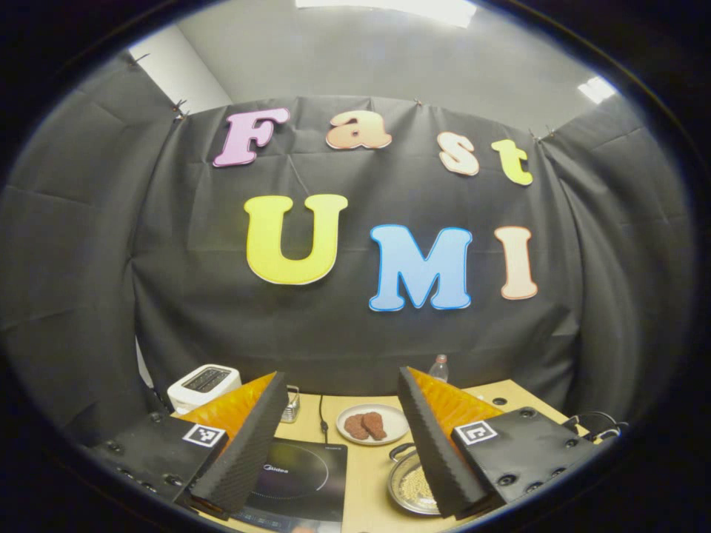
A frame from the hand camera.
depth at point (208,416) - 73 mm
estimated depth of point (336,397) - 701 mm
point (441,106) z-depth - 979 mm
d(point (395,198), point (441,106)) - 873 mm
point (283,280) vs point (424,440) farther - point (283,280)
point (305,354) depth - 737 mm
point (283,280)–point (305,354) distance - 293 mm
viewer distance to point (395,198) - 775 mm
